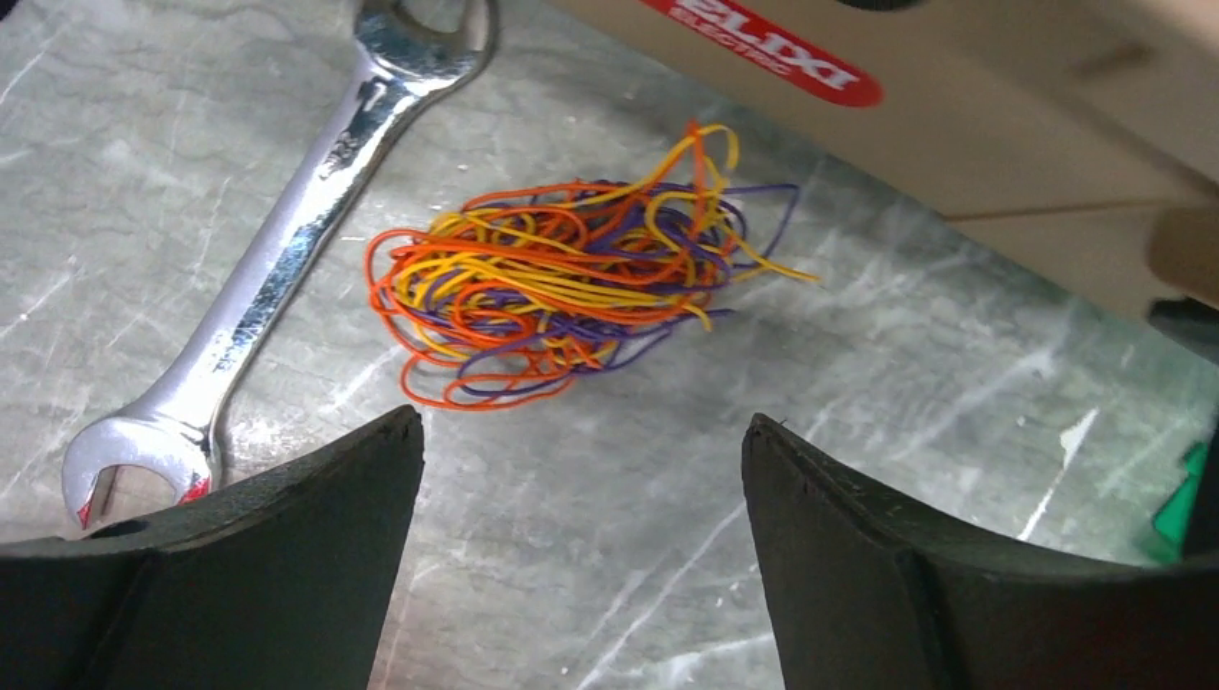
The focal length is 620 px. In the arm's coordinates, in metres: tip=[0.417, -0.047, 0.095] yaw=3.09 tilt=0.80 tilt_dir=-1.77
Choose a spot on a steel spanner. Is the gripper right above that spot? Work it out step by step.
Steel spanner: at (154, 434)
Going straight down, the gripper lands at: (560, 377)
Error right in the image ≈ -0.139 m
Error up in the image ≈ -0.019 m
Image right, in the arm's axes = (cos(yaw), sin(yaw)) = (cos(3.09), sin(3.09)) = (-0.999, 0.052)
Image up, in the arm's axes = (-sin(yaw), cos(yaw)) = (-0.052, -0.999)
Move = error right × image right + error up × image up = -0.139 × (-0.999, 0.052) + (-0.019) × (-0.052, -0.999) = (0.140, 0.012) m
Target = tip + move = (0.417, -0.047) + (0.140, 0.012) = (0.557, -0.035) m
Distance to move = √(0.140² + 0.012²) = 0.141 m
Lined up (within 0.02 m)? 0.141 ≥ 0.02, so no
